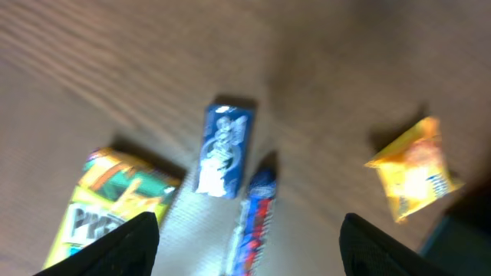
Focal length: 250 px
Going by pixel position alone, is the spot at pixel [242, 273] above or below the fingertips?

Below

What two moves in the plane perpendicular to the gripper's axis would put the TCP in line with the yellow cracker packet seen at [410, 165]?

Right by 127 millimeters; down by 31 millimeters

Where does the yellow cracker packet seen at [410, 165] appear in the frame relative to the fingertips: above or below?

Above

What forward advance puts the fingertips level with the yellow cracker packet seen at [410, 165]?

94 millimeters

